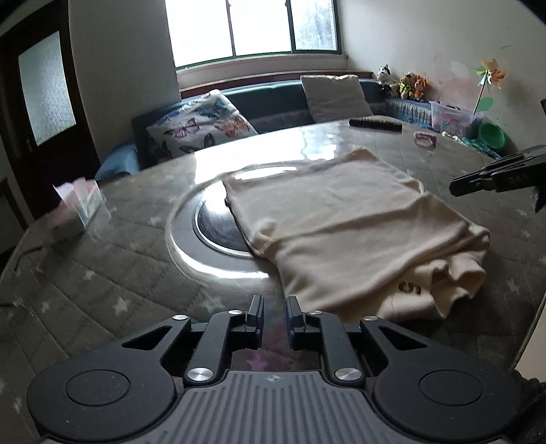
1. Point to the folded cream knit garment.
(x=345, y=219)
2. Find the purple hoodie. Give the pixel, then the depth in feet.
not in frame
3. please estimate depth for the point at (x=343, y=89)
Report lengths in feet. Leave out the unit.
5.9
